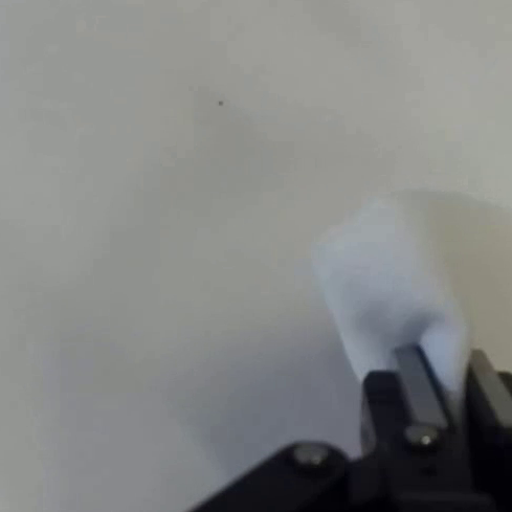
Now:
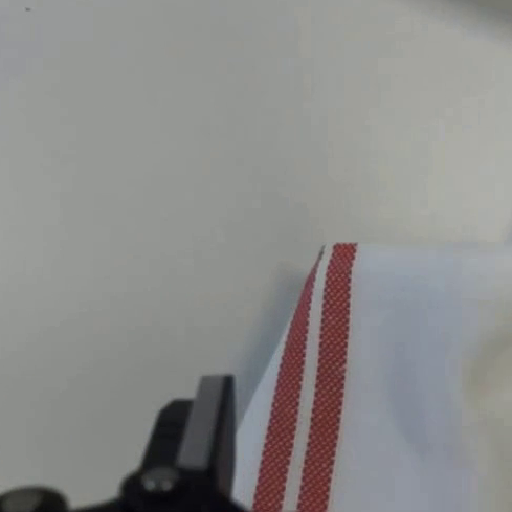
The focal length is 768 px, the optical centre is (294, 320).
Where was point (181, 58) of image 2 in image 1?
[406, 92]
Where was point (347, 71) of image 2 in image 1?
out of view
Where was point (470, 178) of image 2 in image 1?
out of view
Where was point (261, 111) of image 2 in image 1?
out of view
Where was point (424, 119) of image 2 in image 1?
out of view
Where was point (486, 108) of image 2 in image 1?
out of view
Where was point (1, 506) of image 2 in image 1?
on the gripper
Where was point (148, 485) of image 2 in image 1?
on the gripper
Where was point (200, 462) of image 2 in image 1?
on the gripper
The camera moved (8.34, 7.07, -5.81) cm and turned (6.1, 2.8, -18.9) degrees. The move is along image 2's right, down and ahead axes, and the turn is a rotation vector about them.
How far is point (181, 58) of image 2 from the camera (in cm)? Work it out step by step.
Same point in image 1: (406, 92)
Lens distortion: small
Corrected for the turn = (406, 92) rotated by (-6.1, -2.8, 18.9) degrees = (419, 219)
Parallax in x = 419 - 181 = 238 px
Pixels from centre = 419 - 294 = 125 px
Depth = (focal length * move right - pixels from centre * move ahead) / parallax = (768 * 8.34 - 125 * (-5.81)) / 238 = (6405.12 - (-726.25)) / 238 = 7131.37 / 238 = 30.0 cm
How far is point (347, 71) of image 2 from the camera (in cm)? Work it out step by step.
Same point in image 1: out of view, so can't triangulate
Estimated depth ≈ 31.0 cm
